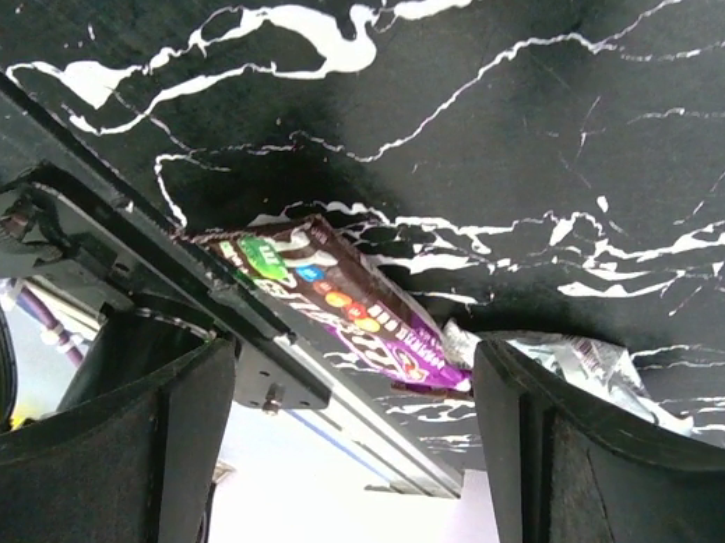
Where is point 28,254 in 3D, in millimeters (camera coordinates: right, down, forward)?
(-148, -7, 248)

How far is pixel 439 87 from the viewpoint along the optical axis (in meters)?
0.134

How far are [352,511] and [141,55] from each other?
44.5 cm

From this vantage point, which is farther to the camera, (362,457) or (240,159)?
(362,457)

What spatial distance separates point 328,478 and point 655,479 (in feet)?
1.593

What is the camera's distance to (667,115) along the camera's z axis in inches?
4.95

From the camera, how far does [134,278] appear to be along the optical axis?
25.5cm

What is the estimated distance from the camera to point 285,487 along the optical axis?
1.770 feet

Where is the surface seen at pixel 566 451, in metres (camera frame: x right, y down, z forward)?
(0.030, 0.027, 0.079)

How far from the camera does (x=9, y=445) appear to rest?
7.3 centimetres

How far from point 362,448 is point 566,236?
0.948 feet

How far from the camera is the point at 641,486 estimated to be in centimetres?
5.8

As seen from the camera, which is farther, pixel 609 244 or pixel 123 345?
pixel 123 345

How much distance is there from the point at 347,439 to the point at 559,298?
0.805ft

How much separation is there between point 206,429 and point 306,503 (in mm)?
442

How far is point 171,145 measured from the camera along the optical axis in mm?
174

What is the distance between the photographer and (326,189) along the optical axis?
0.574 feet

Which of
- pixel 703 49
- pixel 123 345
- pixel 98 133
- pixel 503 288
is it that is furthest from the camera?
pixel 123 345

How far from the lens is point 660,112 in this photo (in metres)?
0.125

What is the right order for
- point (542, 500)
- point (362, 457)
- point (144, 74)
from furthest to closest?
point (362, 457)
point (144, 74)
point (542, 500)

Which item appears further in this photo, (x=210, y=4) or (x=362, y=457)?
(x=362, y=457)

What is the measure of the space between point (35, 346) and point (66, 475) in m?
0.365

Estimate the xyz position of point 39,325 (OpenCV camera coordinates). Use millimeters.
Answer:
(-188, 32, 325)
